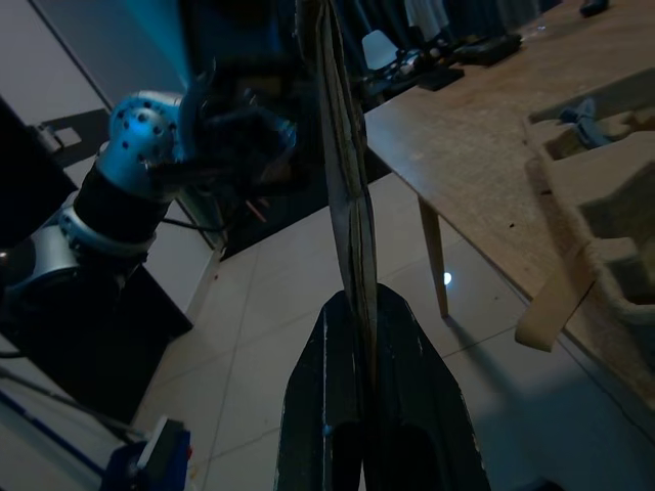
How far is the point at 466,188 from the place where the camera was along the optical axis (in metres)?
0.455

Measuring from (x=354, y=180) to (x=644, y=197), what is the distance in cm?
24.2

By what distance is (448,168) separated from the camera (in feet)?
1.763

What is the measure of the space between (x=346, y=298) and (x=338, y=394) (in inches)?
0.87

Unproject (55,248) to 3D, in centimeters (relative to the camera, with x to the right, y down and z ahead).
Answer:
(-19.7, 0.6, 29.8)

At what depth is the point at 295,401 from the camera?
6.8cm

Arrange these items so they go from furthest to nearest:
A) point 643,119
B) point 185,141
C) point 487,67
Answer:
1. point 487,67
2. point 643,119
3. point 185,141

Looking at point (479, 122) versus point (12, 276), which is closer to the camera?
point (12, 276)

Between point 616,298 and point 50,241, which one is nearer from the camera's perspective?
point 616,298

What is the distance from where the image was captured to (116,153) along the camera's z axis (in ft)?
0.919

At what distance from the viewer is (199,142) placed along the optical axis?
238 millimetres

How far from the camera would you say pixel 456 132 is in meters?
0.657

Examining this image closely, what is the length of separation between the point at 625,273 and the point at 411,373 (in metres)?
0.171

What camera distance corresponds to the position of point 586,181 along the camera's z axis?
25.8 centimetres

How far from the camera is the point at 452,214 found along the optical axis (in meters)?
0.417

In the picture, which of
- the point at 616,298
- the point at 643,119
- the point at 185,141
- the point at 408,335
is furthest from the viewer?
the point at 643,119

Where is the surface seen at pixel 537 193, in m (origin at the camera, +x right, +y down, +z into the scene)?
(0.189, -0.042, 0.369)

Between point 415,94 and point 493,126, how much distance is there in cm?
58.9

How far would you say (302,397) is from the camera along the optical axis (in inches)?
2.68

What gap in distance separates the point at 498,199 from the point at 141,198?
0.315 m

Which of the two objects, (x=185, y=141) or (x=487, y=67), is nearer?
(x=185, y=141)

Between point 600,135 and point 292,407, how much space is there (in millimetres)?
364

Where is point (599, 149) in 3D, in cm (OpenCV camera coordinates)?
(19.0, -6.3, 28.6)
